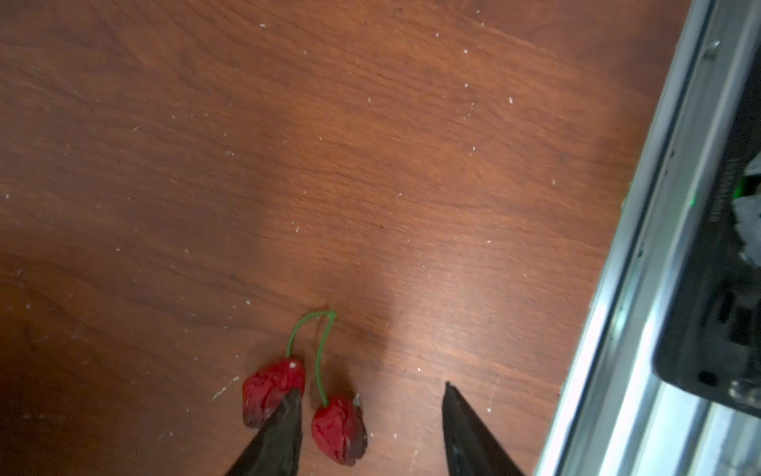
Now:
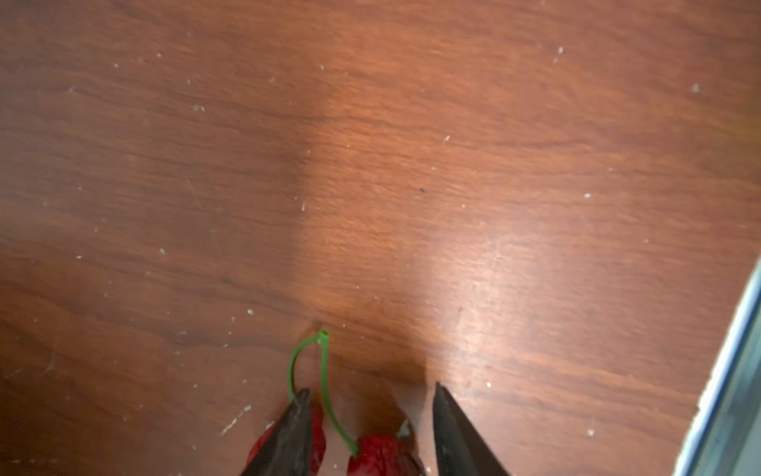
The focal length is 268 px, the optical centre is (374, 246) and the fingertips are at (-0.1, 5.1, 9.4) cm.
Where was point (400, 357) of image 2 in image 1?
[357, 344]
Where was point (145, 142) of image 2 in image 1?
[186, 171]
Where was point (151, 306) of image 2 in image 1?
[170, 292]
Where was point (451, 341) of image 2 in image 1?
[394, 335]
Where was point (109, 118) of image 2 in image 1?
[161, 151]
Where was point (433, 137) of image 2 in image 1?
[390, 192]
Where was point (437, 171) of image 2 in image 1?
[392, 215]
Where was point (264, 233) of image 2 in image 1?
[266, 245]
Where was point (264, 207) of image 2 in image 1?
[268, 226]
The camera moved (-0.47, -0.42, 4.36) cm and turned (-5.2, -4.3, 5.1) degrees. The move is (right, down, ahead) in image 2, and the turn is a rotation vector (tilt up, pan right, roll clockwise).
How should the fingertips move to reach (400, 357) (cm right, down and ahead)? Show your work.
Match in image 1: (357, 344)
Lens distortion: small
With the camera's turn undone = (357, 344) rotated by (5.2, 4.3, -5.1) degrees = (385, 317)
Shift in y = 317 − 357 = -40 px
Pixels from centre = 317 − 246 = 71 px
Depth = (focal length × move down − pixels from centre × move ahead) ÷ shift = (268 × (-0.42) − 71 × 4.36) ÷ (-40) = (-112.56 − 309.56) ÷ (-40) = -422.12 ÷ (-40) = 10.6 cm
Right of the camera ≈ 1.0 cm
Down from the camera ≈ 4.1 cm
Offset = (right, down, depth) − fingertips = (1.0, 4.1, 10.6) − (-0.1, 5.1, 9.4) = (1.1, -1.0, 1.2) cm
Between the fingers? maybe
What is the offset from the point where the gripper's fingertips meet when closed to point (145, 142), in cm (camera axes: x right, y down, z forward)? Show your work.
Match in image 1: (186, 171)
Lens distortion: small
With the camera's turn undone = (186, 171) rotated by (5.2, 4.3, -5.1) degrees = (203, 164)
Shift in x = 203 − 145 = 58 px
Pixels from centre = 203 − 374 = -171 px
Depth = (focal length × move right − pixels from centre × move ahead) ÷ shift = (268 × (-0.47) − (-171) × 4.36) ÷ 58 = (-125.96 − (-745.56)) ÷ 58 = 619.6 ÷ 58 = 10.7 cm
Right of the camera ≈ -9.2 cm
Down from the camera ≈ -3.9 cm
Offset = (right, down, depth) − fingertips = (-9.2, -3.9, 10.7) − (-0.1, 5.1, 9.4) = (-9.1, -9.0, 1.3) cm
Between the fingers? no
